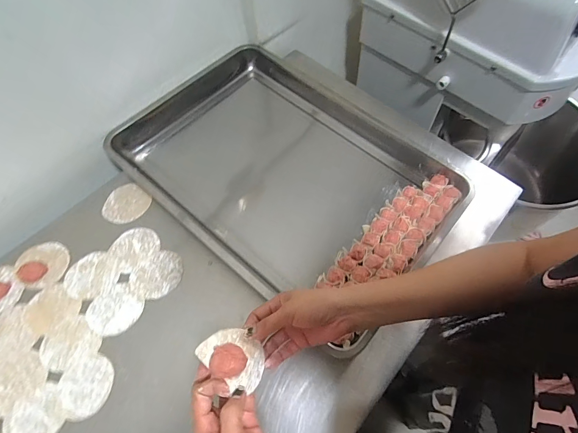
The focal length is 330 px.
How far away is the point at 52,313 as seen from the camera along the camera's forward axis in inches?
21.89

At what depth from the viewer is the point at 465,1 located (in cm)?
58.5

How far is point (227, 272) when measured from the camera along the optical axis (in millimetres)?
572

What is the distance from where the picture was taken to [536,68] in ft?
1.98

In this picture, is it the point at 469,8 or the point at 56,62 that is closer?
the point at 469,8

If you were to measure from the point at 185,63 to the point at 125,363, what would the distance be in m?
0.54

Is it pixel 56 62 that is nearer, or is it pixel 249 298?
pixel 249 298

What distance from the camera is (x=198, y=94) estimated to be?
0.73 m

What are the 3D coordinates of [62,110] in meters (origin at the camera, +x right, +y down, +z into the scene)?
(-0.435, -0.206, 0.705)

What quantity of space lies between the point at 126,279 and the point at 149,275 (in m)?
0.04

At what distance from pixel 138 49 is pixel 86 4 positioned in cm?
9.0

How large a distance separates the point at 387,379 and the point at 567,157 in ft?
3.10

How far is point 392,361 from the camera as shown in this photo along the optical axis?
18.98 inches

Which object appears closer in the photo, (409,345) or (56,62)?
(409,345)

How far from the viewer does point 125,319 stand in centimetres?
54.3

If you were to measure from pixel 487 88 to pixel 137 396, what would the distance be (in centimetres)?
85.4

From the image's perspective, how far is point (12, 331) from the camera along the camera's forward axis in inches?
21.49

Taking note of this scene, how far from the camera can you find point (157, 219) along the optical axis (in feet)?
2.03

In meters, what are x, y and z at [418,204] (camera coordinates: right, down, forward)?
(0.230, -0.022, 0.559)

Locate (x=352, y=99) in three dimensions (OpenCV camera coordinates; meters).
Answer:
(0.131, -0.237, 0.658)

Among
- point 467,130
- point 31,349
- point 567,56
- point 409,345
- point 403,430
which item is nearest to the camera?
point 409,345

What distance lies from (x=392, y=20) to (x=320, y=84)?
264 mm

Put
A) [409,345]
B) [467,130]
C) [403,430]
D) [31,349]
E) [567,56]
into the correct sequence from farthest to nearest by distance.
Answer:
[467,130] → [403,430] → [567,56] → [31,349] → [409,345]
